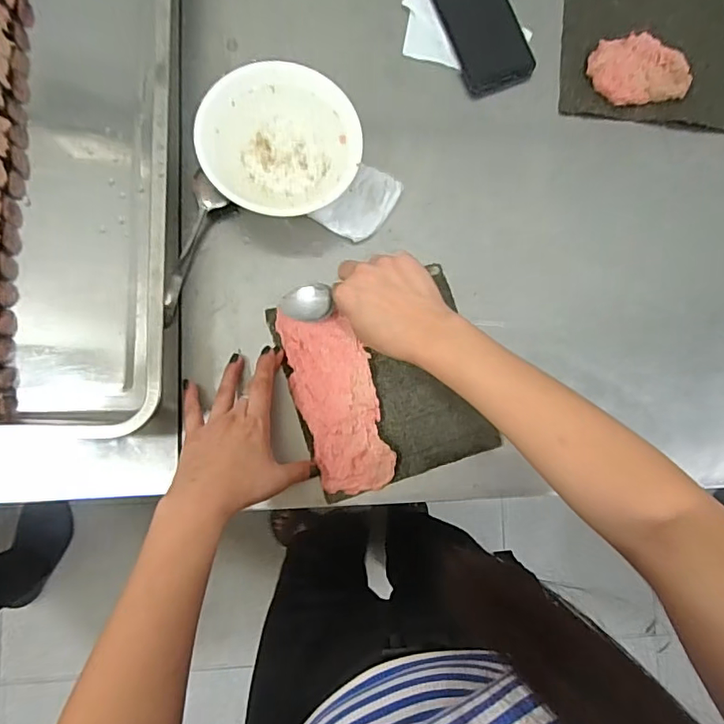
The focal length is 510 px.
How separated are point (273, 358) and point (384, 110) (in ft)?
0.94

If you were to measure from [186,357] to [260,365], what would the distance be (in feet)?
0.27

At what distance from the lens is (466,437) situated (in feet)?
1.58

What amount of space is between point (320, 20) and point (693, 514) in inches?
22.75

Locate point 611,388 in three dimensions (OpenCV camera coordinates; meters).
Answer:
(0.258, 0.028, 0.495)

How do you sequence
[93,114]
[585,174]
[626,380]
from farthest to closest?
[93,114] → [585,174] → [626,380]

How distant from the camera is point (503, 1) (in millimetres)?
563

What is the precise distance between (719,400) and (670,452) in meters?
0.08

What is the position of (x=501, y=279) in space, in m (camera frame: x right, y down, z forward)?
(0.144, -0.082, 0.513)

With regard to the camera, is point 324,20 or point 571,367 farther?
point 324,20

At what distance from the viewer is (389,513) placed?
47.46 inches

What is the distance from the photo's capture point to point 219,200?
1.705 feet

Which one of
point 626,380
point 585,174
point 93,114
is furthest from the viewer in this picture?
point 93,114

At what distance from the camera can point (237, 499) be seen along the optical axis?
39.2 centimetres

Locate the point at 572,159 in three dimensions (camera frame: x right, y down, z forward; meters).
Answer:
(0.229, -0.216, 0.547)

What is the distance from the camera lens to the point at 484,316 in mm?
513

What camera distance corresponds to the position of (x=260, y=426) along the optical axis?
44.1 centimetres

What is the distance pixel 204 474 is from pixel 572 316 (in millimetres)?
376

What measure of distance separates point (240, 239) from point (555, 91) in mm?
366

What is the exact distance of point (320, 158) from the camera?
525mm

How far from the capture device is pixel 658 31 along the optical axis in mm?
551

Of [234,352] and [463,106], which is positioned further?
[463,106]

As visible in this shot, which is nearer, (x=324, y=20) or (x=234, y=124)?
(x=234, y=124)
